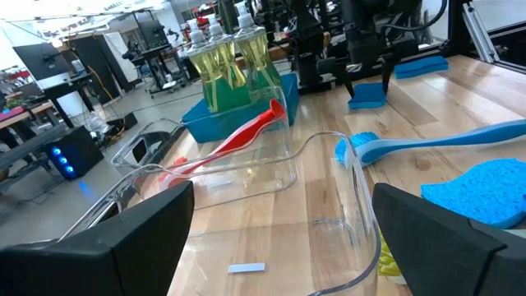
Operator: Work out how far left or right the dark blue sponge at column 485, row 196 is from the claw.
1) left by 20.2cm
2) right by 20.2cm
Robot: 2
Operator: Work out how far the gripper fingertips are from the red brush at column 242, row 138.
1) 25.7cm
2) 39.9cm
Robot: 1
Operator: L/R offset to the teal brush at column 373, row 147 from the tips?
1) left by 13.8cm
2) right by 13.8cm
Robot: 2
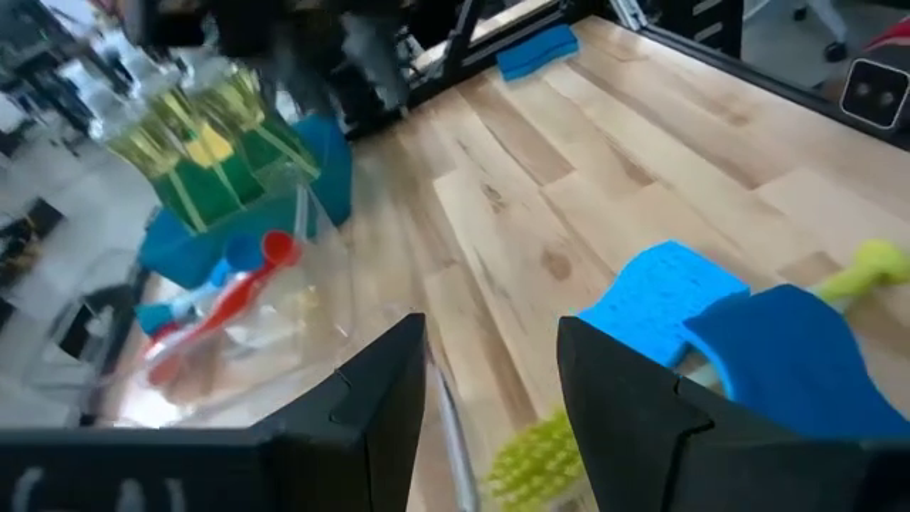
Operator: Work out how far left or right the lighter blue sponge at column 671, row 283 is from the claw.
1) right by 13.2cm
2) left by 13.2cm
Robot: 1
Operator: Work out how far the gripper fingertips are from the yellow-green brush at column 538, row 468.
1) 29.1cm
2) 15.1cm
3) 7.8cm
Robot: 2
